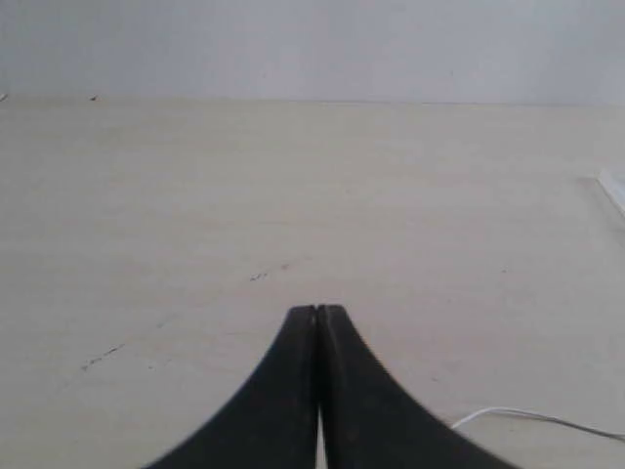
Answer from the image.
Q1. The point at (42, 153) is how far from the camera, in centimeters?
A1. 52.6 centimeters

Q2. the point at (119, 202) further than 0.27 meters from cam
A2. yes

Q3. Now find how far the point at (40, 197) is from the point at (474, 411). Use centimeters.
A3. 41.3 centimeters

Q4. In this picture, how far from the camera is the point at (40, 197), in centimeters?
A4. 45.9 centimeters

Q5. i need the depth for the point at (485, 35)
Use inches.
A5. 24.6 inches

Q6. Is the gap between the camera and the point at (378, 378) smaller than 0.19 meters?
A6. yes

